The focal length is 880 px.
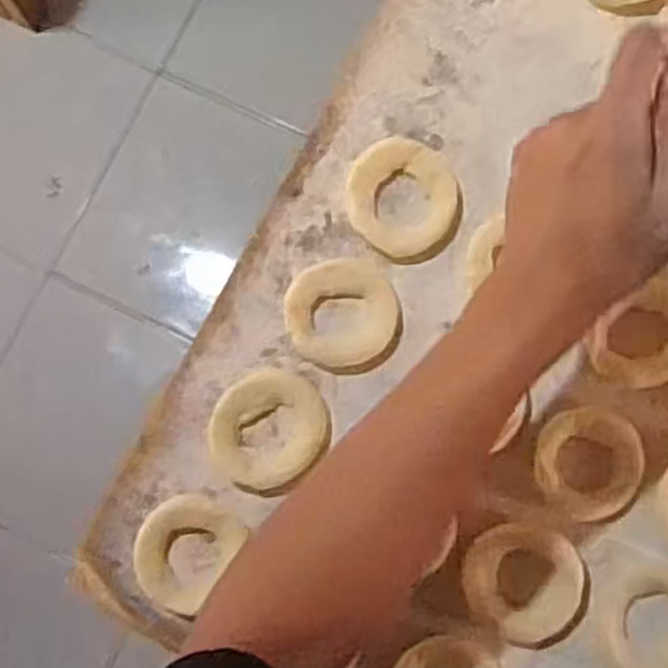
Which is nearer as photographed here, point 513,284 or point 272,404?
point 513,284

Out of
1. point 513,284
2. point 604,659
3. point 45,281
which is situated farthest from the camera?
point 45,281

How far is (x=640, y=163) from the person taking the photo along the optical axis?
14.67 inches

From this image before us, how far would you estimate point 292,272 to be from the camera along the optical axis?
1.777 ft

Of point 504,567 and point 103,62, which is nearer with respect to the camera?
point 504,567

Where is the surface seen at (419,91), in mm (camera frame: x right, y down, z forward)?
(53, -151, 548)

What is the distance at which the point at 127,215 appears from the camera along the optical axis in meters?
1.605

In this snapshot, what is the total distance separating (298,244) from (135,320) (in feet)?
3.495

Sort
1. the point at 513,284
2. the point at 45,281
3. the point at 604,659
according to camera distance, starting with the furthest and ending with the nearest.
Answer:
the point at 45,281 > the point at 604,659 > the point at 513,284

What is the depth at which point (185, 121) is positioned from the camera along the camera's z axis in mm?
1639

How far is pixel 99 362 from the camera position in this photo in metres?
1.535

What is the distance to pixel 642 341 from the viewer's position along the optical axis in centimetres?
52.2

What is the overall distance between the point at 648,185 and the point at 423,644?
283 millimetres

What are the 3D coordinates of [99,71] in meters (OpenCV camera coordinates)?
(-0.419, -0.470, 1.578)

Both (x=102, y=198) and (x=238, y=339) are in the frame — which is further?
(x=102, y=198)

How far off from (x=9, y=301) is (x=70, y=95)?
37.7 cm

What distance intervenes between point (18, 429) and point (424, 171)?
3.814 ft

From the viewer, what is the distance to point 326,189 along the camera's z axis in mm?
540

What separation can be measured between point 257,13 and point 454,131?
1.215 meters

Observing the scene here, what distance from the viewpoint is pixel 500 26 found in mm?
551

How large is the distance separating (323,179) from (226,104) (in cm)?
118.4

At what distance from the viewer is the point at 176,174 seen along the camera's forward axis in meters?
1.644

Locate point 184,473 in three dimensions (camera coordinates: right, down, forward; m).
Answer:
(-0.089, 0.082, 0.526)
